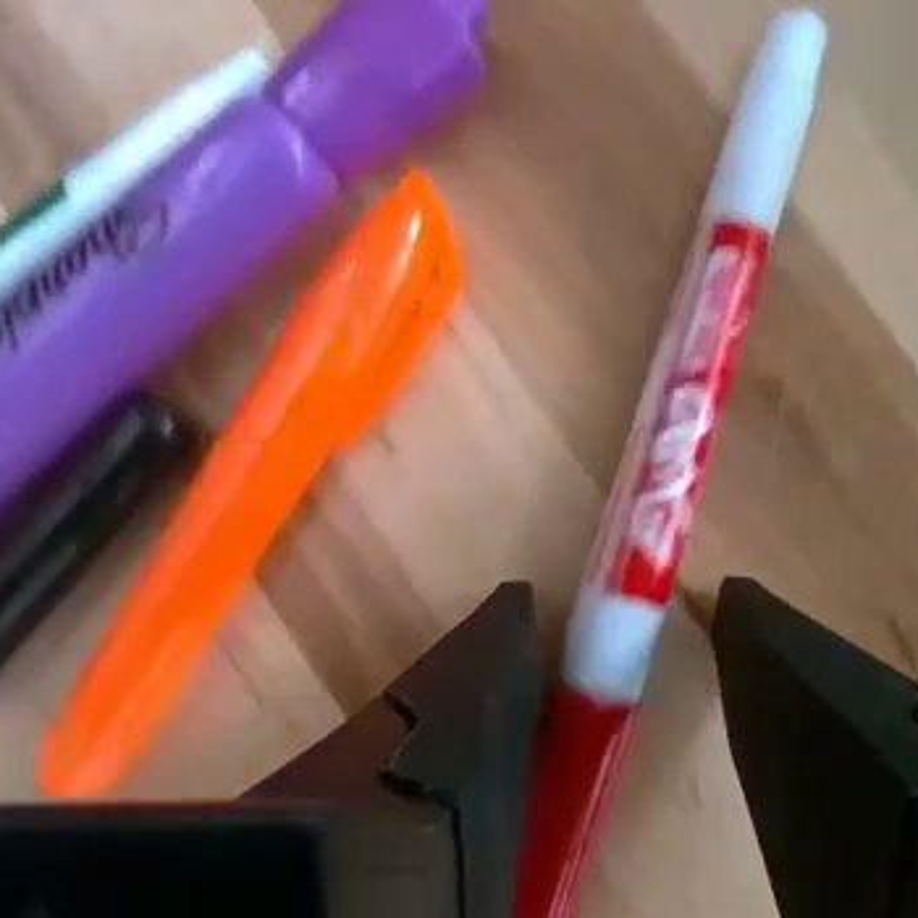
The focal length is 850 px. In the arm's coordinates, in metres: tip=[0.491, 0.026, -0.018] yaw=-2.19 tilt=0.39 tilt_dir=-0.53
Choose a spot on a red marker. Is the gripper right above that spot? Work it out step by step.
Red marker: pixel (657, 499)
Where the gripper would land: (635, 616)
Error right in the image ≈ 0.002 m
Error up in the image ≈ 0.015 m
Image right, in the arm's axes = (cos(yaw), sin(yaw)) = (cos(-2.19), sin(-2.19)) = (-0.580, -0.814)
Image up, in the arm's axes = (-sin(yaw), cos(yaw)) = (0.814, -0.580)
Move = error right × image right + error up × image up = 0.002 × (-0.580, -0.814) + 0.015 × (0.814, -0.580) = (0.011, -0.010) m
Goal = tip + move = (0.491, 0.026) + (0.011, -0.010) = (0.502, 0.016) m
Length of the move = √(0.011² + (-0.010)²) = 0.015 m
Lined up (within 0.02 m)? 0.015 < 0.02, so yes
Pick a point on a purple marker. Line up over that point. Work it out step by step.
Purple marker: pixel (95, 316)
Where the gripper would land: (635, 616)
Error right in the image ≈ -0.063 m
Error up in the image ≈ 0.036 m
Image right, in the arm's axes = (cos(yaw), sin(yaw)) = (cos(-2.19), sin(-2.19)) = (-0.580, -0.814)
Image up, in the arm's axes = (-sin(yaw), cos(yaw)) = (0.814, -0.580)
Move = error right × image right + error up × image up = -0.063 × (-0.580, -0.814) + 0.036 × (0.814, -0.580) = (0.066, 0.030) m
Goal = tip + move = (0.491, 0.026) + (0.066, 0.030) = (0.557, 0.056) m
Length of the move = √(0.066² + 0.030²) = 0.072 m
Already lined up (within 0.02 m)? 0.072 ≥ 0.02, so no
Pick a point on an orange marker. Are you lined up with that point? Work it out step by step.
Orange marker: pixel (263, 473)
Where the gripper would land: (635, 616)
Error right in the image ≈ -0.044 m
Error up in the image ≈ 0.018 m
Image right, in the arm's axes = (cos(yaw), sin(yaw)) = (cos(-2.19), sin(-2.19)) = (-0.580, -0.814)
Image up, in the arm's axes = (-sin(yaw), cos(yaw)) = (0.814, -0.580)
Move = error right × image right + error up × image up = -0.044 × (-0.580, -0.814) + 0.018 × (0.814, -0.580) = (0.040, 0.025) m
Goal = tip + move = (0.491, 0.026) + (0.040, 0.025) = (0.531, 0.051) m
Length of the move = √(0.040² + 0.025²) = 0.047 m
Lined up (within 0.02 m)? 0.047 ≥ 0.02, so no
